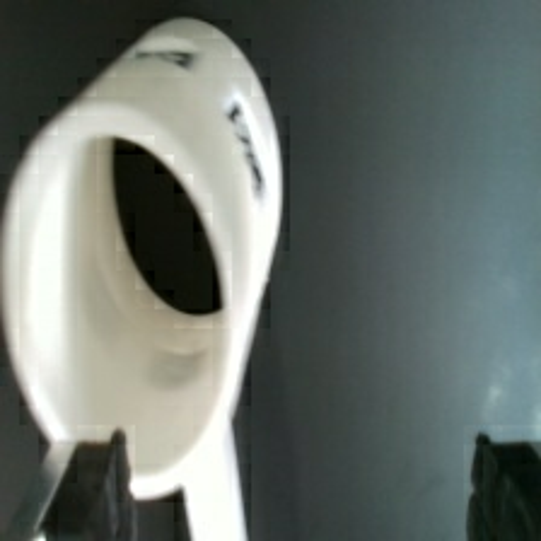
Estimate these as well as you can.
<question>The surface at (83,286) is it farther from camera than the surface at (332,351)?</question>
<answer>no</answer>
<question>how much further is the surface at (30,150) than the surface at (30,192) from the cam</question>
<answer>approximately 9 centimeters</answer>
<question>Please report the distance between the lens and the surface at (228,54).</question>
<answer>approximately 17 centimeters</answer>
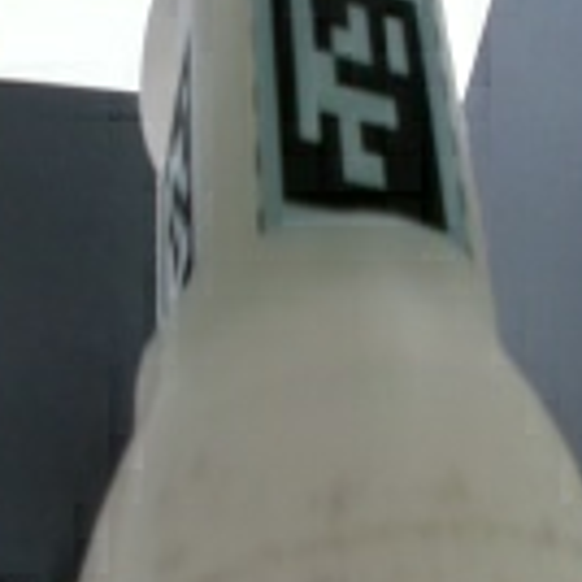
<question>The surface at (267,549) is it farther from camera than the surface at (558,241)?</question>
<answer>no</answer>
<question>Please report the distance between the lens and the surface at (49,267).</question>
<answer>approximately 28 centimeters</answer>
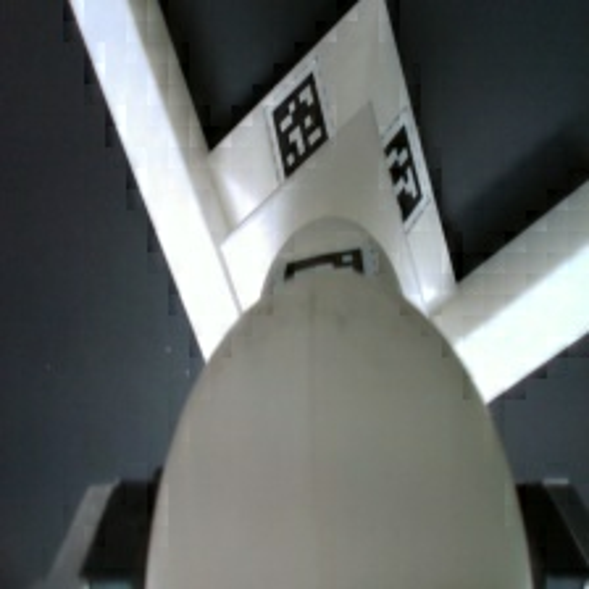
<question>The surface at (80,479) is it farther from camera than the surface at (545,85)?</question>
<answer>yes</answer>
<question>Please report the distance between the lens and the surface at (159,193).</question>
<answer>approximately 17 centimeters</answer>
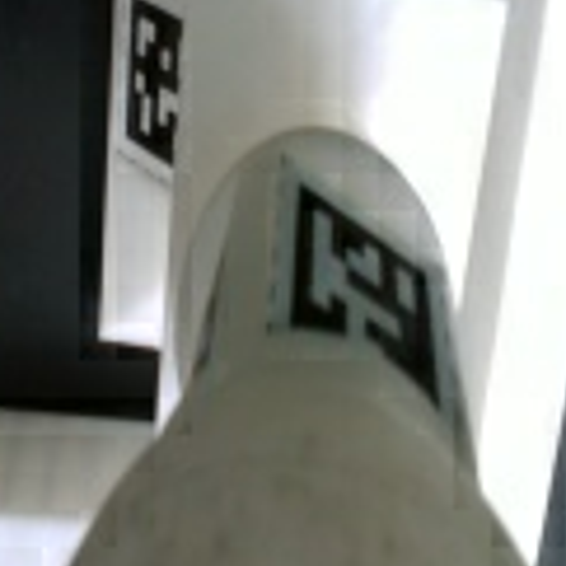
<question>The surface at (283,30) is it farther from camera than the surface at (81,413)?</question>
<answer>no</answer>
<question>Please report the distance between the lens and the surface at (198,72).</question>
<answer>approximately 14 centimeters</answer>
